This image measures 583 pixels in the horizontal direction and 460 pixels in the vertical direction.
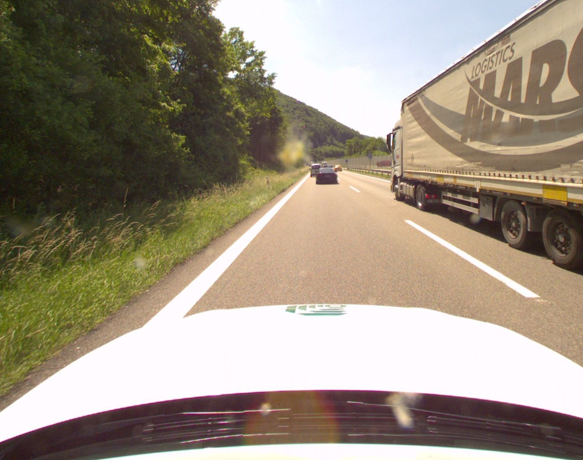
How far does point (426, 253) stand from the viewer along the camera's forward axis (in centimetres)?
660

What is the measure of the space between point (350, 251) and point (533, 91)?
397cm

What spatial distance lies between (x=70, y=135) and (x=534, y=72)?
27.6 feet

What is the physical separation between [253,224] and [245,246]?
2.88 m

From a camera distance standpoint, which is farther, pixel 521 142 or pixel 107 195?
pixel 107 195

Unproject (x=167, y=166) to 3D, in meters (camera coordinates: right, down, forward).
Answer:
(-5.15, -2.68, 15.78)

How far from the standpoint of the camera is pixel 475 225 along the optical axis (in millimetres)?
9219

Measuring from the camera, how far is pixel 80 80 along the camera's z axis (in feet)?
27.6

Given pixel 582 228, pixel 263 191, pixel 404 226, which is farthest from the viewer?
pixel 263 191

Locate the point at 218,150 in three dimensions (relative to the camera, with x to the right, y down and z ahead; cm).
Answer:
(-432, -472, 2229)

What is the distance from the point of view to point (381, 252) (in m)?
6.67

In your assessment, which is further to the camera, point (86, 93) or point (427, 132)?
point (427, 132)

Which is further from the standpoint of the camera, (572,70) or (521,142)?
(521,142)

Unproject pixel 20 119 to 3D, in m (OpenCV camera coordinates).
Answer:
(-4.94, -2.02, 6.89)

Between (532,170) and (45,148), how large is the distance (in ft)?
29.9

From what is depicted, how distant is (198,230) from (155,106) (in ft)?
22.9

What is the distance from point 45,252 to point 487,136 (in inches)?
313

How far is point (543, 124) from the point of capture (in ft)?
17.5

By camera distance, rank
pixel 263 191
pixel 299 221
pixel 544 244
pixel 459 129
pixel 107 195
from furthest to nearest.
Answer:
pixel 263 191, pixel 107 195, pixel 299 221, pixel 459 129, pixel 544 244

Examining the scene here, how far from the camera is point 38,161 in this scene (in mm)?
8292

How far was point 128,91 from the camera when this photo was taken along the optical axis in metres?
9.87

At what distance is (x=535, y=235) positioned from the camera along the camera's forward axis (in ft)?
19.7

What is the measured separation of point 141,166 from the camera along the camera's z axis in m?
12.3
